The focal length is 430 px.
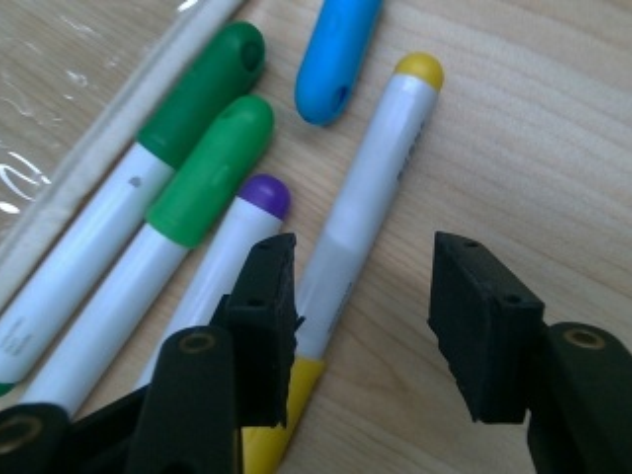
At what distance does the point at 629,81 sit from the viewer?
0.122 metres

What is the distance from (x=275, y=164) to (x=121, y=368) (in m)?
0.079

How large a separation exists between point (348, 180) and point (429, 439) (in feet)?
0.253

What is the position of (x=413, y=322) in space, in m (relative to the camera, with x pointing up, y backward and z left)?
(-0.025, -0.125, -0.029)

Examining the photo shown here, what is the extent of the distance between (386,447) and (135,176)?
0.346 feet

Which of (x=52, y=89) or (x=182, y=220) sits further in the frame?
(x=52, y=89)

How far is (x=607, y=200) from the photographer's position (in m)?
0.120

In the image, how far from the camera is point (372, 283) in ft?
0.416

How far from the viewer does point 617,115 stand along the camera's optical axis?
0.400ft

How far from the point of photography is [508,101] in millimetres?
126

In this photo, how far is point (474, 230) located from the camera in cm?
12.5

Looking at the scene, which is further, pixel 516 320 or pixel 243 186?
pixel 243 186

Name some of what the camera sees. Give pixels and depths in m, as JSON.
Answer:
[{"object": "purple marker", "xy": [237, 237], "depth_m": 0.120}, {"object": "yellow marker", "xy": [364, 198], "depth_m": 0.117}, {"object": "blue marker", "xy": [334, 52], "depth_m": 0.118}]

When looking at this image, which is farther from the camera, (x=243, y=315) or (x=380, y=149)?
(x=380, y=149)

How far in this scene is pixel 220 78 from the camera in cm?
12.2

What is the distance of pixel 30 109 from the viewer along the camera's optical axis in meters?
0.144

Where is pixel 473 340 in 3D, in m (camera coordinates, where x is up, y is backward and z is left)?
(-0.018, -0.075, -0.028)

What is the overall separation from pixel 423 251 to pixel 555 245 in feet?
0.124
